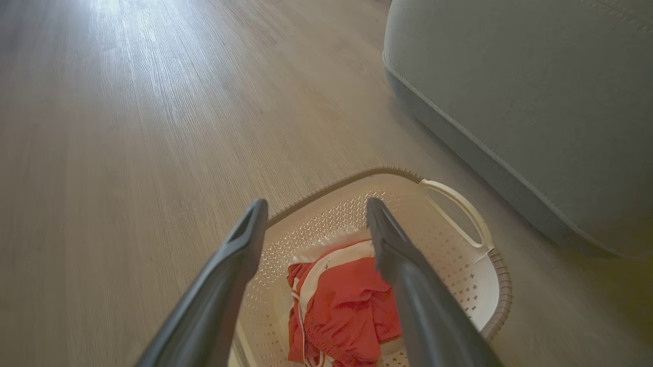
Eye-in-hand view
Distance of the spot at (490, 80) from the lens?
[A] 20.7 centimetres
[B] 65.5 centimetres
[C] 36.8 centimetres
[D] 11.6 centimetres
[C]
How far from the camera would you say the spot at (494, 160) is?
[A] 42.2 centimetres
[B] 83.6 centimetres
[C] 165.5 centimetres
[A]
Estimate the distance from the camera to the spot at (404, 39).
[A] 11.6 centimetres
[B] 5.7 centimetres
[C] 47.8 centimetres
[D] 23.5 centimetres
[C]
